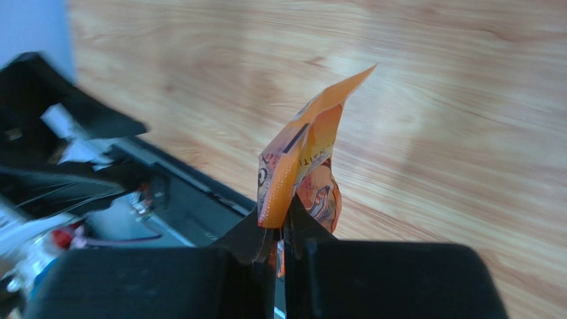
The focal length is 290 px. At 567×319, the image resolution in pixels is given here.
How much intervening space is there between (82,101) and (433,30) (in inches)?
13.35

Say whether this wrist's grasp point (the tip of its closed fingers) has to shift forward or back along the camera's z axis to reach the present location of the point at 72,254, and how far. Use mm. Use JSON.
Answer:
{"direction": "back", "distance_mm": 116}

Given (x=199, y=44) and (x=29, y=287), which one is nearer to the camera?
(x=199, y=44)

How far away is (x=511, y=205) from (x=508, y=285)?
0.08 m

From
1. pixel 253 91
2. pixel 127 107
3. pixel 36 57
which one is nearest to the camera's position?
pixel 36 57

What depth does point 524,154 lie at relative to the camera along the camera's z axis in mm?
221

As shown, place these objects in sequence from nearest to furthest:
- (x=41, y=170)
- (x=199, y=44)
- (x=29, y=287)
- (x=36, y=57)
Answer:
(x=41, y=170)
(x=36, y=57)
(x=199, y=44)
(x=29, y=287)

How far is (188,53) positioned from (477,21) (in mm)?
350

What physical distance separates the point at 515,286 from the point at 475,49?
20.7 centimetres

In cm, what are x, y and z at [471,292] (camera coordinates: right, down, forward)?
(2.0, 1.4, 3.0)

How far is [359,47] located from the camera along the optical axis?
27.4 centimetres

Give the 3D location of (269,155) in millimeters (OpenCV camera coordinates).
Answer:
(-4, -1, 109)

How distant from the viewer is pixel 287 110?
0.34 metres

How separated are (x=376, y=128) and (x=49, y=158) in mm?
333

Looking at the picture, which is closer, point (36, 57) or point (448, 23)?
point (448, 23)

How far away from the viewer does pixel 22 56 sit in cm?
26.7

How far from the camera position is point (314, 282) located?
0.03m

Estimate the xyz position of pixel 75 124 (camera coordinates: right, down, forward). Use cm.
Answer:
(-22.5, -3.8, 31.1)

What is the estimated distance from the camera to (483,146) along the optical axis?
23.6 centimetres

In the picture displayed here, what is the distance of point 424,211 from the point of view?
277 mm

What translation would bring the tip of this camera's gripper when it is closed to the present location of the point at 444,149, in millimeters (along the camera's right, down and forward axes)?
(148, -25, 104)

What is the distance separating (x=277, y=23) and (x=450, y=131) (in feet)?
0.69

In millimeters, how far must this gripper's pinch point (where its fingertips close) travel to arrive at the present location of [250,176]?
257

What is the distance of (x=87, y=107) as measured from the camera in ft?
0.97

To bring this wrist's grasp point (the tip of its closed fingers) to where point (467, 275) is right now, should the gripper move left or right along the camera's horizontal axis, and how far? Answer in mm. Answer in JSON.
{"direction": "right", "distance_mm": 21}

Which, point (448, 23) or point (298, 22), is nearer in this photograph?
point (448, 23)

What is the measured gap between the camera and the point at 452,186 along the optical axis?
0.26 meters
